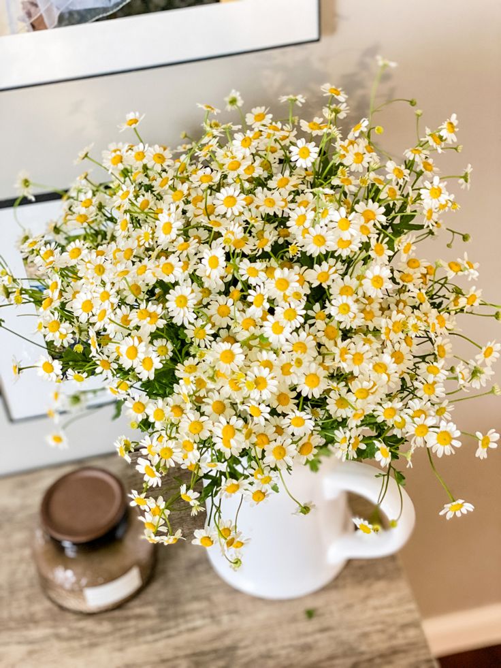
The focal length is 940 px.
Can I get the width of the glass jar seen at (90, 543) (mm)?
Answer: ~99 millimeters
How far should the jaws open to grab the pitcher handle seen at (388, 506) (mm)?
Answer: ~75 millimeters
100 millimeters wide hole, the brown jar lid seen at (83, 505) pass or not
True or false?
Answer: true
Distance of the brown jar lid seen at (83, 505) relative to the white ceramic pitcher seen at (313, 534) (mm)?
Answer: ~215 millimeters
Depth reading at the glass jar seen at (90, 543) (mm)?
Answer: ~832 millimeters
